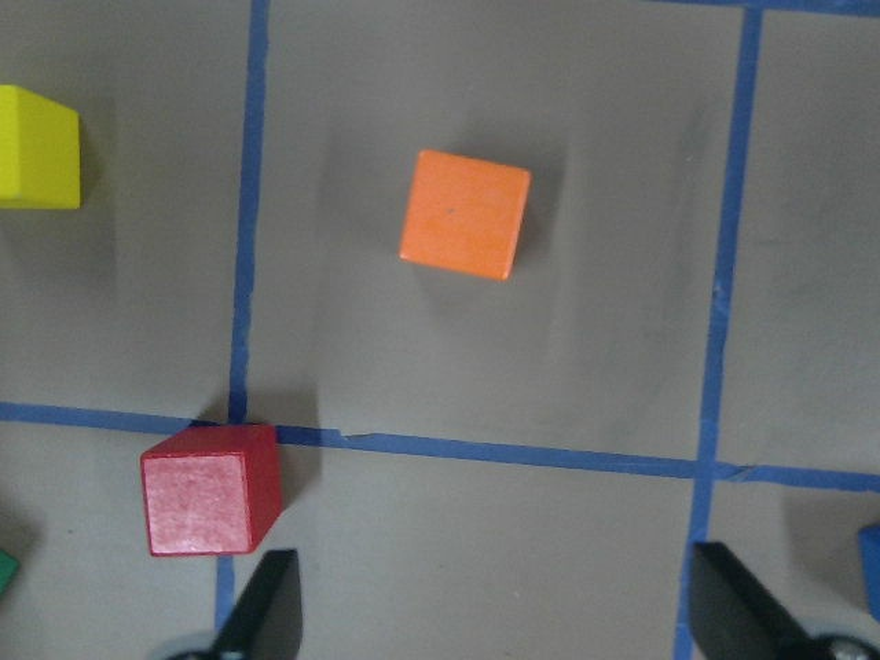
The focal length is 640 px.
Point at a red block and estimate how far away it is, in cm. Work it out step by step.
Position in the image: (212, 480)
Endpoints: (145, 494), (279, 487)
Span in pixels = sqrt((279 - 145)**2 + (494 - 487)**2) = 134 px
True span ~ 6.3 cm
Distance from the camera = focal length * true span / span in pixels = 640 * 6.3 / 134 = 30.1 cm
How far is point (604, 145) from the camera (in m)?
0.319
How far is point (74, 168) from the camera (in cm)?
31.6
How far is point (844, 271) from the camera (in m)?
0.322
